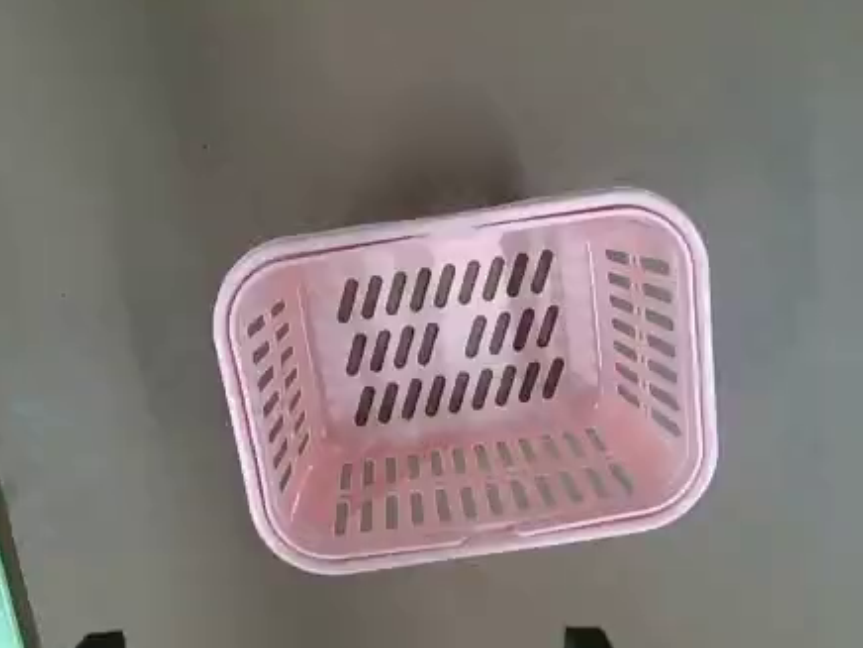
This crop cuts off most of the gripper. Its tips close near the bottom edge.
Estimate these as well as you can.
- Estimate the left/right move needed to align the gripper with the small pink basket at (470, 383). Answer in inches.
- Right: 2.6 in.
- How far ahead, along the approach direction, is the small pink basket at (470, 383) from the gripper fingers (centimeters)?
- ~43.5 cm.
